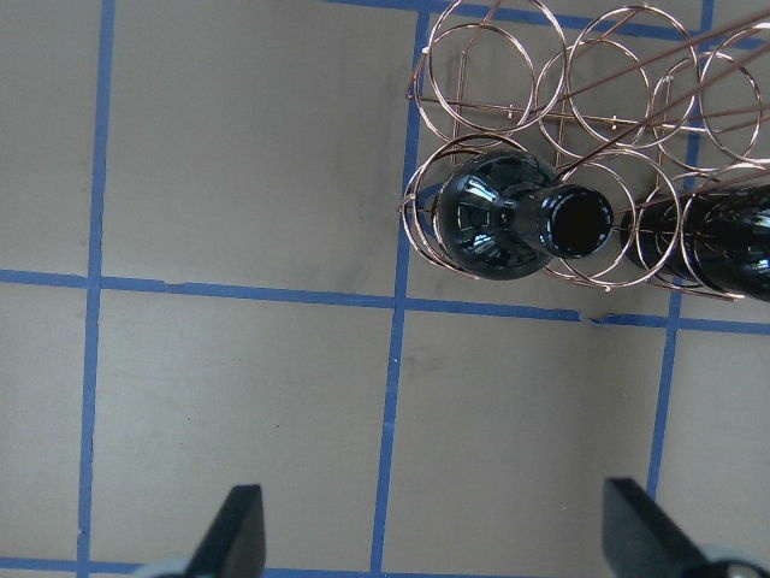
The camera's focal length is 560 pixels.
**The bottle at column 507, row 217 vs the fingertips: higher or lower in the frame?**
The bottle at column 507, row 217 is higher in the frame.

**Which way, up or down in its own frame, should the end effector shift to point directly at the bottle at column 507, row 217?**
The gripper should go up.

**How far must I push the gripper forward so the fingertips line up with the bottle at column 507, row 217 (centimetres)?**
Roughly 11.5 centimetres ahead of the tips.

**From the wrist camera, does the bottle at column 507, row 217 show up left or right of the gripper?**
Right.

